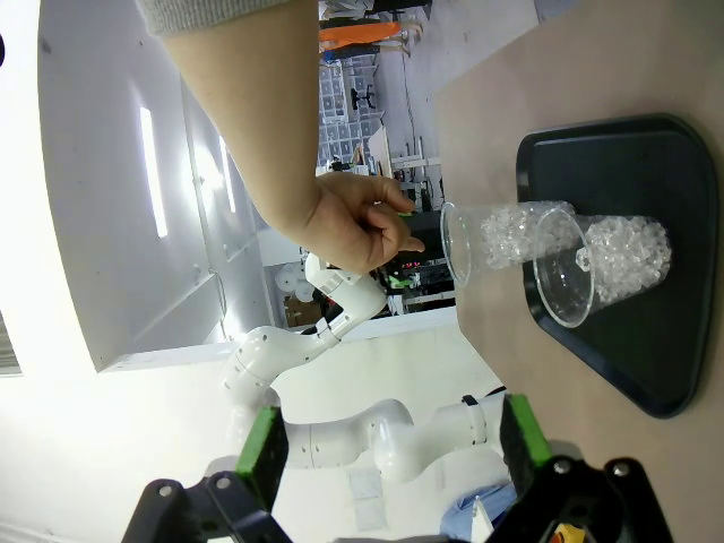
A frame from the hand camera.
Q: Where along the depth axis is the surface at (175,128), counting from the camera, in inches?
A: 131.7 in.
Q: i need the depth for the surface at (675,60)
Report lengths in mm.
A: The camera is 207 mm from the surface at (675,60).
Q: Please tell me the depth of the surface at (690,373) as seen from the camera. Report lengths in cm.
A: Roughly 25.7 cm from the viewpoint.
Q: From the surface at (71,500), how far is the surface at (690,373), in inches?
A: Best guess: 125.2 in.
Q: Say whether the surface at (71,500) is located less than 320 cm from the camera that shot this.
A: Yep
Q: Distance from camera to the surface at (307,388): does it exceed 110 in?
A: Nope
